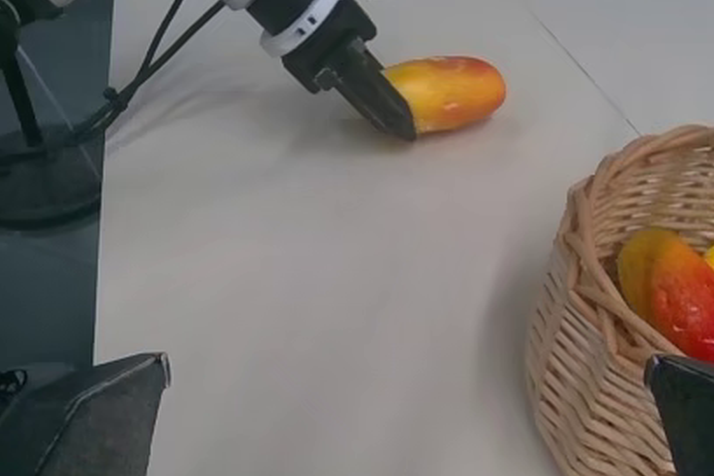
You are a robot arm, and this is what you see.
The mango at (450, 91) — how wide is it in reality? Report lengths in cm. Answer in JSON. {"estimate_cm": 4.9}
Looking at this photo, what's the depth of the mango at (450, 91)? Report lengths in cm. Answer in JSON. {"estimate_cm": 45.3}
